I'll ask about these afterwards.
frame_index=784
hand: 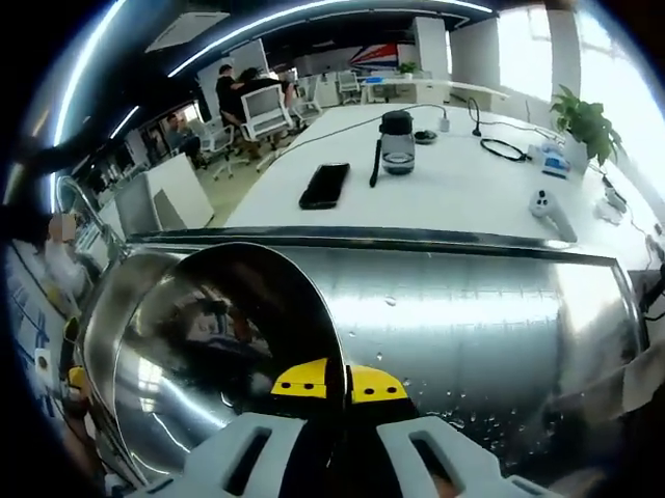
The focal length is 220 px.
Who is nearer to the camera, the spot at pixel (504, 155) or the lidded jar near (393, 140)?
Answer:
The lidded jar near (393, 140).
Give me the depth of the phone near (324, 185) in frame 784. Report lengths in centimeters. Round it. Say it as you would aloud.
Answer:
Forty-three centimetres.
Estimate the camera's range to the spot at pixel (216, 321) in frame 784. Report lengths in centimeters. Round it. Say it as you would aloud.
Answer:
Fifteen centimetres.
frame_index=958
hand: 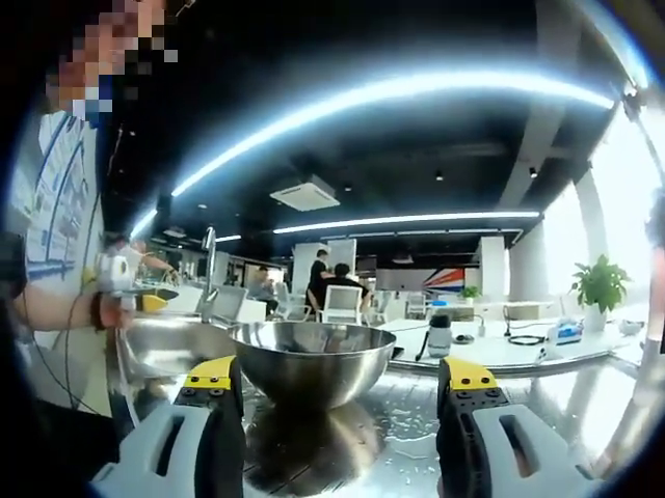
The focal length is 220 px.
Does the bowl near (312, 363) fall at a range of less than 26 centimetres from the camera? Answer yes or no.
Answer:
Yes.
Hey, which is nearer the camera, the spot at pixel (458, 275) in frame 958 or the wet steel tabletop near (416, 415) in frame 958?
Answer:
The wet steel tabletop near (416, 415) in frame 958.
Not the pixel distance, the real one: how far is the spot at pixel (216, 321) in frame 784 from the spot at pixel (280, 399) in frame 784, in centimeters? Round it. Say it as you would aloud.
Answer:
Twelve centimetres.
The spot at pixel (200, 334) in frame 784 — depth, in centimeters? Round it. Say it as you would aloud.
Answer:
Fifteen centimetres.
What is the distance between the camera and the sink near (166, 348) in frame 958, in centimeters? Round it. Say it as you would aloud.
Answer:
Forty-eight centimetres.
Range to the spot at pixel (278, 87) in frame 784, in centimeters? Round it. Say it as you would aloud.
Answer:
One hundred seventy-five centimetres.
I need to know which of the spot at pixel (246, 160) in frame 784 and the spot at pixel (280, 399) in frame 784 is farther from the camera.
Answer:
The spot at pixel (246, 160) in frame 784.
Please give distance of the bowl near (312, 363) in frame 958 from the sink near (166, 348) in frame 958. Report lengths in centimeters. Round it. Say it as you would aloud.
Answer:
Sixty-six centimetres.
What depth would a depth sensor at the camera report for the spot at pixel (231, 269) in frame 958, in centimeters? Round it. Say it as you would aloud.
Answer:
Five hundred twenty-seven centimetres.
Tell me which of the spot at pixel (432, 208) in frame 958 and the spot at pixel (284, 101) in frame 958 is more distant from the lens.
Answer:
The spot at pixel (432, 208) in frame 958.
